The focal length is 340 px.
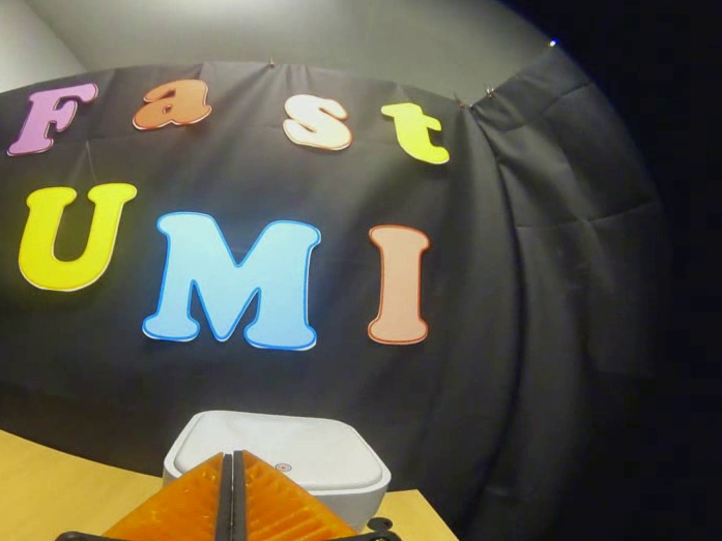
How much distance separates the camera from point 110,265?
1.699 feet

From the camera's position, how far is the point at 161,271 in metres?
0.556

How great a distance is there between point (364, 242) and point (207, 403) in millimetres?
510

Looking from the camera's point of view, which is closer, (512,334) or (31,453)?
(31,453)

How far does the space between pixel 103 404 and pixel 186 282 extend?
1.135 ft

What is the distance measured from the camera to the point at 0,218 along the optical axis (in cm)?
41.4

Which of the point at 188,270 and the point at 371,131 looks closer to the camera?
the point at 188,270

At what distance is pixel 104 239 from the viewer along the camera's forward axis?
523 mm

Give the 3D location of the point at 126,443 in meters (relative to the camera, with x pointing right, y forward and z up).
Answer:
(-0.446, 0.452, -0.402)

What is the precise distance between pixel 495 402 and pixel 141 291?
906 mm

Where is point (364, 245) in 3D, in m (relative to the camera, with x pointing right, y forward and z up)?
(0.009, 0.738, 0.062)

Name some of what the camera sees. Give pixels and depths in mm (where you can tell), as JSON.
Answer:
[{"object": "black cloth wall", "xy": [513, 294], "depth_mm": 850}, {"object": "white garbage bin", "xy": [295, 460]}]

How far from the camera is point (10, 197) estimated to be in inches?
17.15

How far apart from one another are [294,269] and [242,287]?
0.112m

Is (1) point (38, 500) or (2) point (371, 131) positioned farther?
(2) point (371, 131)

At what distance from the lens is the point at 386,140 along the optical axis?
86.5 cm

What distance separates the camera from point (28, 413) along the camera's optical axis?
14.47 inches

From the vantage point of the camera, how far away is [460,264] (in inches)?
32.96
